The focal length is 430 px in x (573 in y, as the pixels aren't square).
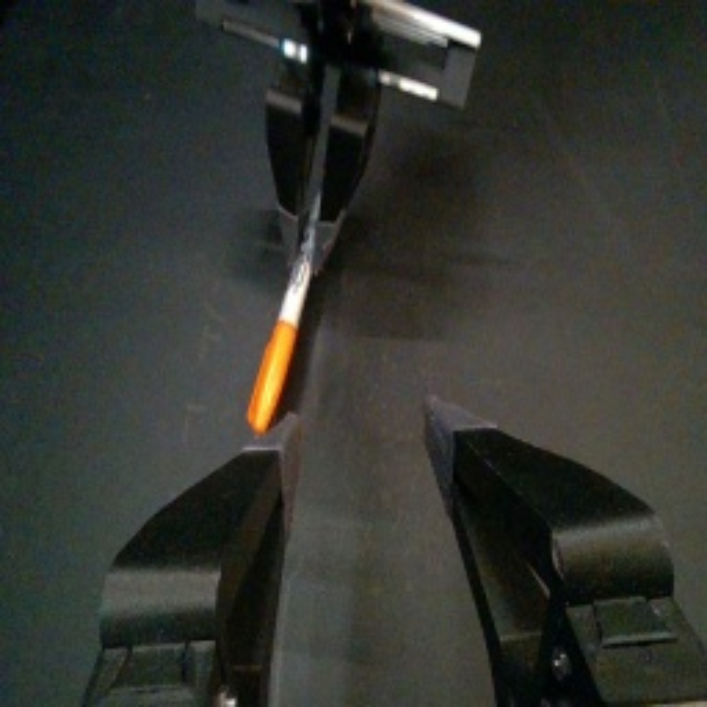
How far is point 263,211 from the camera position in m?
0.281

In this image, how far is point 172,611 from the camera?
0.198ft

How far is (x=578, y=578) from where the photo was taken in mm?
62

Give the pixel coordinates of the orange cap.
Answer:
(274, 368)

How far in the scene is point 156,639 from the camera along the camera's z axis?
60 mm

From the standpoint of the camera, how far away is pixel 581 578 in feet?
0.204

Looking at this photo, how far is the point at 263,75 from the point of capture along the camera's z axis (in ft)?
1.040

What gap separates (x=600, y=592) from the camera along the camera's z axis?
62mm
